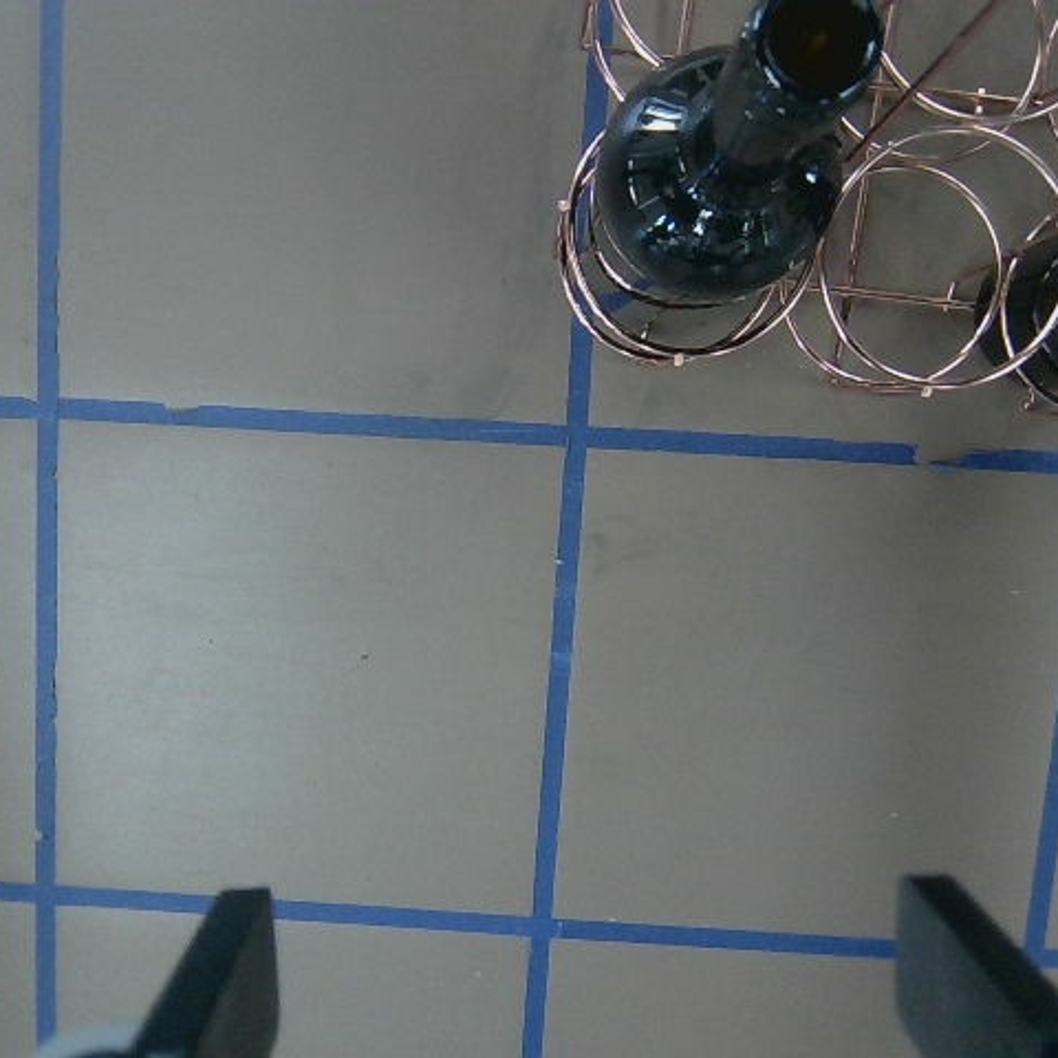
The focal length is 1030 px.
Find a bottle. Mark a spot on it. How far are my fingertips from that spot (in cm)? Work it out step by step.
Where the fingertips would meet: pixel (578, 898), depth ~ 16.0 cm
Bottle: pixel (721, 153), depth ~ 25.4 cm
Forward = object depth - fingertip depth = 25.4 - 16.0 = 9.4 cm
Right of the fingertips ~ 4.3 cm
Down from the fingertips ~ -15.1 cm
Total distance = sqrt(forward**2 + right**2 + down**2) = sqrt(9.4**2 + 4.3**2 + (-15.1)**2) = 18.3 cm
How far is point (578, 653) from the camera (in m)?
0.48
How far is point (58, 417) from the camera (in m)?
0.47
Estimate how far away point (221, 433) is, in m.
0.47
